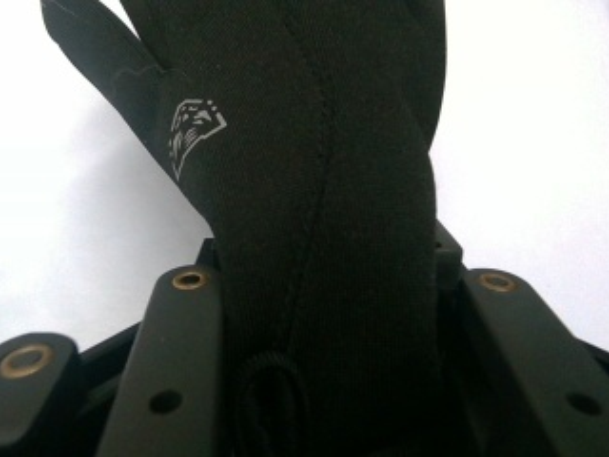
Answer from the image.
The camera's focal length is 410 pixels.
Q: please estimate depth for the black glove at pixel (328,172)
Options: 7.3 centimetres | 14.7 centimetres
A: 7.3 centimetres
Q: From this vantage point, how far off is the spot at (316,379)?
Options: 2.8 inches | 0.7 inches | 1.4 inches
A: 2.8 inches
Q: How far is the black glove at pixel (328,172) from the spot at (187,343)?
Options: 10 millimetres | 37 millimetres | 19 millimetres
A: 37 millimetres
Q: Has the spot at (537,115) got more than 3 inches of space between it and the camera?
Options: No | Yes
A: Yes
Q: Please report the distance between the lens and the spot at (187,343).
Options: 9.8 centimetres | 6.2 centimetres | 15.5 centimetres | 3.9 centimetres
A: 6.2 centimetres
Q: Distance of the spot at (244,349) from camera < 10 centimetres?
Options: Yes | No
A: Yes
